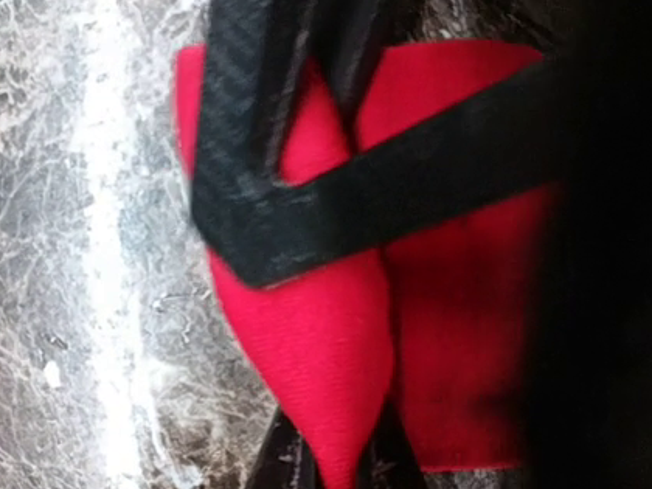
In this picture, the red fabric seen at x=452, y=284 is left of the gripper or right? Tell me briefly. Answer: The red fabric? right.
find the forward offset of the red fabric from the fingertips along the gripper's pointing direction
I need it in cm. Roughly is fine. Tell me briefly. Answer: 2 centimetres ahead.
